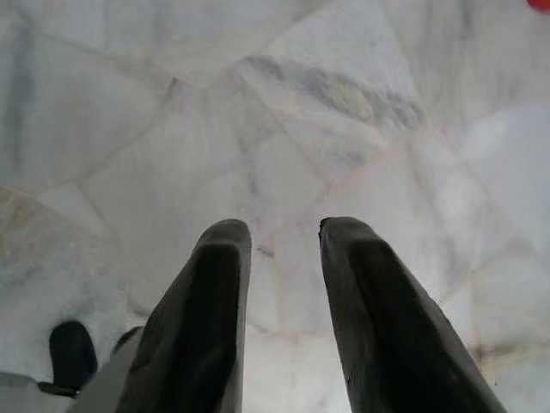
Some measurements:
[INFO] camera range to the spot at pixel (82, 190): 0.668 m
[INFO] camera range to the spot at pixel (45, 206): 0.660 m
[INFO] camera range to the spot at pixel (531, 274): 0.696 m
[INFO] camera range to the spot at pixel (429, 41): 0.746 m
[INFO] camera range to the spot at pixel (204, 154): 0.690 m
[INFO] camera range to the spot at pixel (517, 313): 0.685 m
